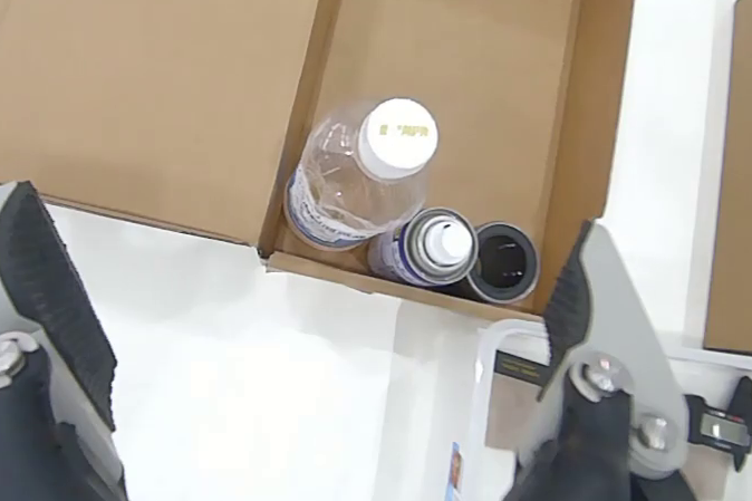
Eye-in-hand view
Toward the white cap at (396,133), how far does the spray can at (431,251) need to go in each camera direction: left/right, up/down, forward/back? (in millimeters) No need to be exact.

30 to the left, 54 up and 86 back

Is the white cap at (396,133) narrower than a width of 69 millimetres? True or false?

true

